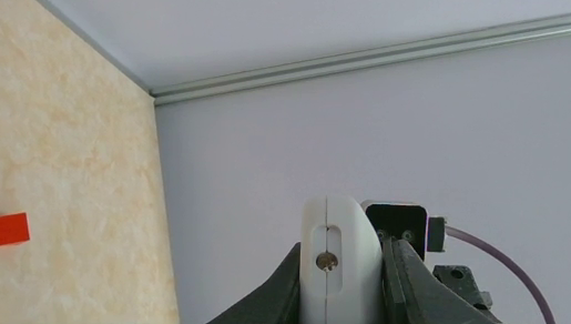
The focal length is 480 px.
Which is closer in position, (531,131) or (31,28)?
(31,28)

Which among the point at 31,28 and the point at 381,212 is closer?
the point at 381,212

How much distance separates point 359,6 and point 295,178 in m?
0.329

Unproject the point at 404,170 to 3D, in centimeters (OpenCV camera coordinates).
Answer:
(22.3, 1.5, 87.9)

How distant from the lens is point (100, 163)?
2.232 feet

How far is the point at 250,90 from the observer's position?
0.969m

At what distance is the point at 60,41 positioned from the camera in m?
0.647

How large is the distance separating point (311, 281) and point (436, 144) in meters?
0.820

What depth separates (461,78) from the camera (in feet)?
2.946

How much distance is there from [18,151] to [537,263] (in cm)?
79.0

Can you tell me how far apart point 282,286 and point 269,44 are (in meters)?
0.793

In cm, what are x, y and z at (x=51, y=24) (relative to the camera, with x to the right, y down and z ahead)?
(-27.9, -16.4, 63.1)

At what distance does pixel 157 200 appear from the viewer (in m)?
0.850

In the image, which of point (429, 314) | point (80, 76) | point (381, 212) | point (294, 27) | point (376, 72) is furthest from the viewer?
point (376, 72)

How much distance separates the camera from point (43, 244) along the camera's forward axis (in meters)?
0.526

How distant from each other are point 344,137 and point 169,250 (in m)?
0.374

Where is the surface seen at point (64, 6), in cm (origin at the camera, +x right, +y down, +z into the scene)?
(-28.4, -20.2, 68.0)

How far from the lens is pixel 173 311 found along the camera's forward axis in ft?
2.673

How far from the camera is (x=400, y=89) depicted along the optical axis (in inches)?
36.02

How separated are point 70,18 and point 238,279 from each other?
1.613 ft

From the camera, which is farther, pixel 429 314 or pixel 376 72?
pixel 376 72

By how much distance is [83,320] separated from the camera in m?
0.565

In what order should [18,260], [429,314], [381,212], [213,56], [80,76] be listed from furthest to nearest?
[213,56]
[80,76]
[18,260]
[381,212]
[429,314]
